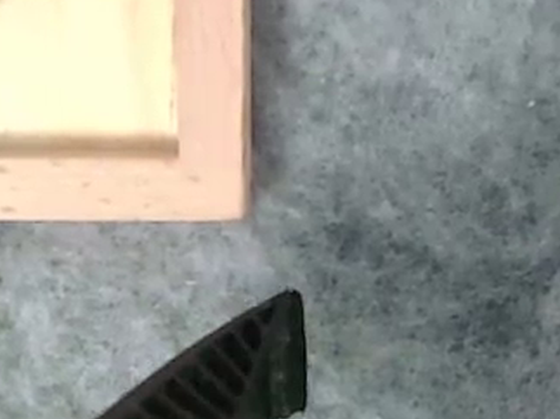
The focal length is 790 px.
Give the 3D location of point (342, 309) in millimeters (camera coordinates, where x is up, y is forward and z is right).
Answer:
(-17, 135, 11)

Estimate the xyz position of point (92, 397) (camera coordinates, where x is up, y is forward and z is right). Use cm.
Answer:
(-3.2, 13.9, -3.2)

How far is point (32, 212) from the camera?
0.123 m

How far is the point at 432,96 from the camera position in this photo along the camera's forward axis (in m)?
0.126

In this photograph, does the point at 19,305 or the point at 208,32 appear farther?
the point at 19,305

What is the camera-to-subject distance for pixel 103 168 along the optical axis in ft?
0.399

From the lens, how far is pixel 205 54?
11.6 cm

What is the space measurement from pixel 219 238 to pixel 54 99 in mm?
34

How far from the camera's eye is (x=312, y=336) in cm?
13.6

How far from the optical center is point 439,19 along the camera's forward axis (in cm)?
12.3

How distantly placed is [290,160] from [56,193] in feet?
0.120

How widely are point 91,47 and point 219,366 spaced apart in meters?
0.053

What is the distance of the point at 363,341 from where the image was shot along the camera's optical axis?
0.136 metres

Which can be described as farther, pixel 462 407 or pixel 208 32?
pixel 462 407

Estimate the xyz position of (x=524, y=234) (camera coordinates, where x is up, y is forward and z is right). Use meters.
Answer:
(-0.004, 0.131, 0.041)

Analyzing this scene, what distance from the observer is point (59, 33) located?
0.405ft

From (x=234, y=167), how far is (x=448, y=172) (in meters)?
0.036

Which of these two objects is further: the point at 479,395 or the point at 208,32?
the point at 479,395

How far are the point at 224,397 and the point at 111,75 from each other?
54 millimetres

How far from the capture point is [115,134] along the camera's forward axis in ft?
0.417

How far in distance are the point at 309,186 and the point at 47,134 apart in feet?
0.139
